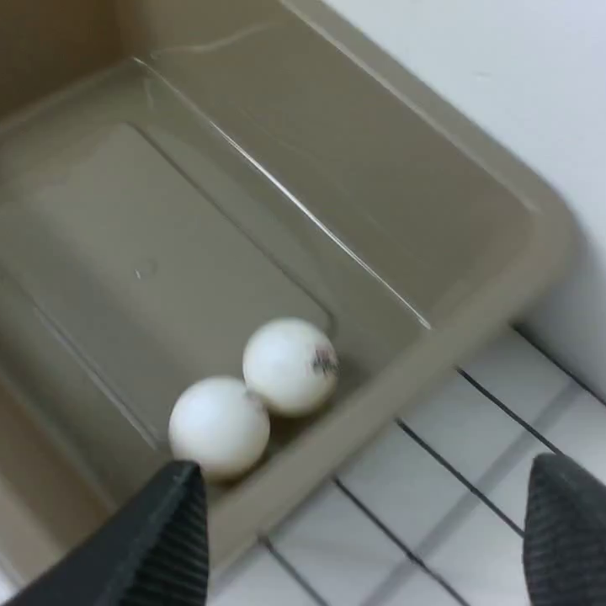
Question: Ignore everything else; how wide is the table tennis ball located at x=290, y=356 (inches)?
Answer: 1.4 inches

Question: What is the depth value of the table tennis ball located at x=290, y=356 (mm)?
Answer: 311 millimetres

